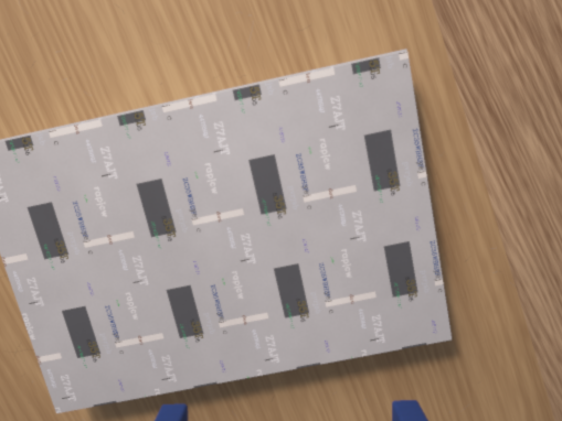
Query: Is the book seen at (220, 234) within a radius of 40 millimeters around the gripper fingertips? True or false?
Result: false
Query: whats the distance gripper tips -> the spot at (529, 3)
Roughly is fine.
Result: 200 millimeters
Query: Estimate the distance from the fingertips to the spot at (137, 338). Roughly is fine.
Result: 94 millimeters
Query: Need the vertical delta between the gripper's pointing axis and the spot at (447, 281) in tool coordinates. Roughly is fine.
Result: up: 24 millimeters
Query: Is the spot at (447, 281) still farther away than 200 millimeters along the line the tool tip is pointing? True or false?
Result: false
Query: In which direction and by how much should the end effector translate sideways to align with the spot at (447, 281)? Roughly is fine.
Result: right: 81 millimeters
